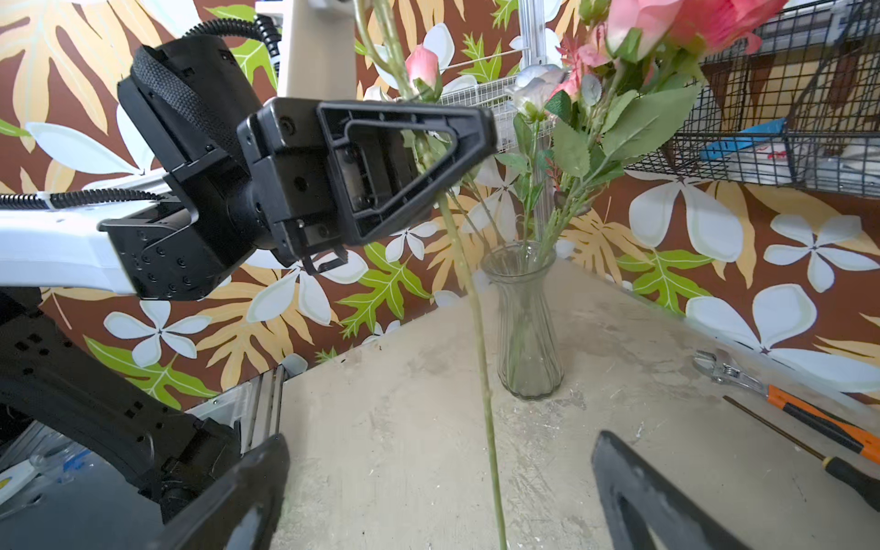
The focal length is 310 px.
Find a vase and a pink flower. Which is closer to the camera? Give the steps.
Vase: pixel (530, 369), depth ≈ 45.7 cm
Pink flower: pixel (658, 19), depth ≈ 20.5 cm
Comparison: 20.5 < 45.7
Answer: pink flower
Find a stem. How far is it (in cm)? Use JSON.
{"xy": [499, 520], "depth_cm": 34.7}
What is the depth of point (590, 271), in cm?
76.0
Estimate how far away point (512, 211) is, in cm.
80.2
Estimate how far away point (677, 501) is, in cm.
6.7
